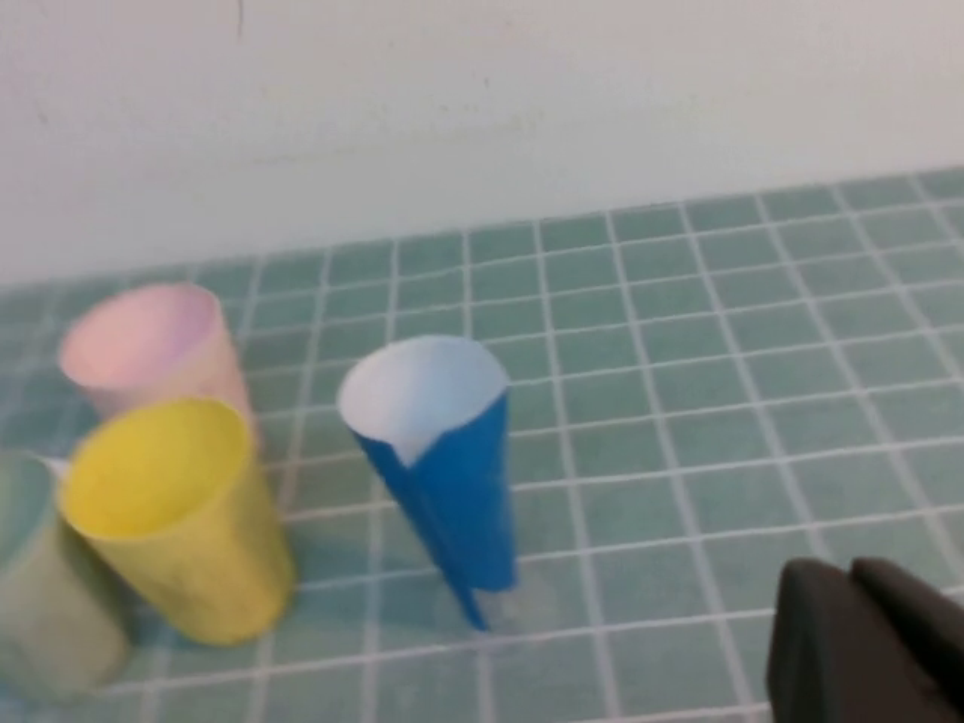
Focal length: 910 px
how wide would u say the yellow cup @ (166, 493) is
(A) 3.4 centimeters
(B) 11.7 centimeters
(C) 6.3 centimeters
(C)

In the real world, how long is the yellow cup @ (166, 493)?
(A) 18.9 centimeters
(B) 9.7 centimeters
(B)

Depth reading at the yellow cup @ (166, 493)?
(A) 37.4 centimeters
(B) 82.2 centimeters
(A)

